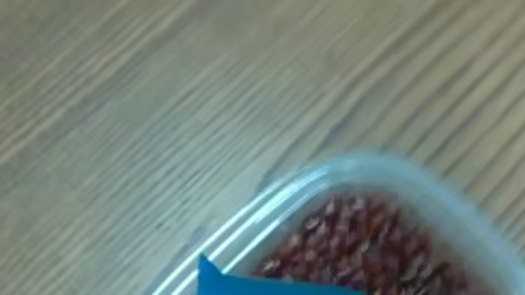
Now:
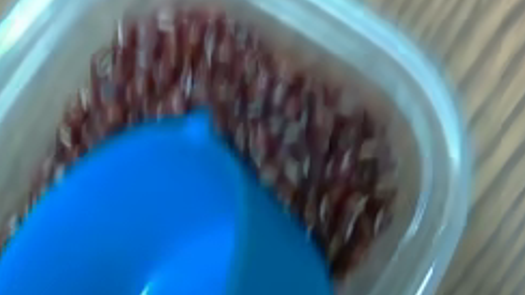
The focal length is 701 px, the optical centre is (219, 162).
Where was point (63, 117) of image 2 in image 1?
[276, 249]
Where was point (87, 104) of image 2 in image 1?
[295, 245]
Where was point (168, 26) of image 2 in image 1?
[361, 210]
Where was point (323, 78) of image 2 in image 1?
[460, 270]
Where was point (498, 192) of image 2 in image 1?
out of view
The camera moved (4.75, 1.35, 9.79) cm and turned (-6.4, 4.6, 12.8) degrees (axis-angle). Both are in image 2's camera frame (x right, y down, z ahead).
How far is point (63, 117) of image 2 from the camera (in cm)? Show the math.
In image 1: (276, 249)
Lens distortion: small
With the camera's turn undone = (276, 249) rotated by (6.4, -4.6, -12.8) degrees = (229, 162)
Disparity in x = 229 − 63 = 166 px
Pixels from centre = 229 − 219 = 10 px
Depth = (focal length × move right − pixels from centre × move ahead) ÷ disparity = (701 × 4.75 − 10 × 9.79) ÷ 166 = (3329.75 − 97.9) ÷ 166 = 3231.85 ÷ 166 = 19.5 cm
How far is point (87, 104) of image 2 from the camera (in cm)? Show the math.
In image 1: (295, 245)
Lens distortion: small
With the camera's turn undone = (295, 245) rotated by (6.4, -4.6, -12.8) degrees = (246, 154)
Disparity in x = 246 − 87 = 159 px
Pixels from centre = 246 − 219 = 27 px
Depth = (focal length × move right − pixels from centre × move ahead) ÷ disparity = (701 × 4.75 − 27 × 9.79) ÷ 159 = (3329.75 − 264.33) ÷ 159 = 3065.42 ÷ 159 = 19.3 cm
